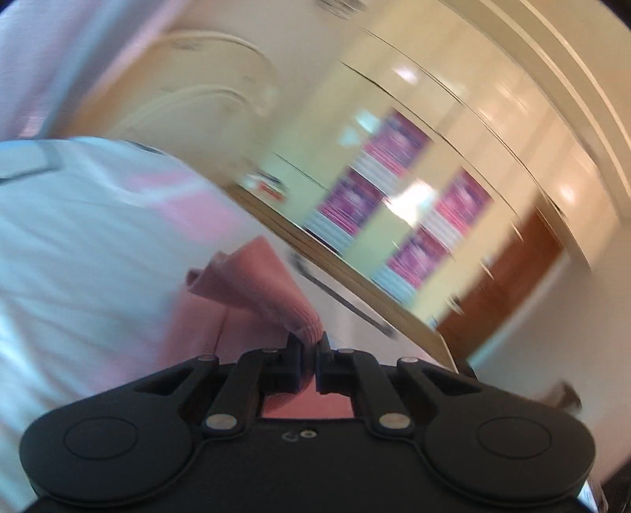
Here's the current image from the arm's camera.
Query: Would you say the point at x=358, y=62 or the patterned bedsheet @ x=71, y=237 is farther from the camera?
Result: The point at x=358, y=62
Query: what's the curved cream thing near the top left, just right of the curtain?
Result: a headboard
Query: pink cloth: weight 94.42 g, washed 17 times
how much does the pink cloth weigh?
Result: 94.42 g
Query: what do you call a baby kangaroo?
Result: a joey
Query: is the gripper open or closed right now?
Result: it's closed, with its jaws together in the middle.
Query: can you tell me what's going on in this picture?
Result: a black gripper is holding some pink cloth beside a bed with a pale blue sheet, with glossy cream cupboards and a brown door in the background.
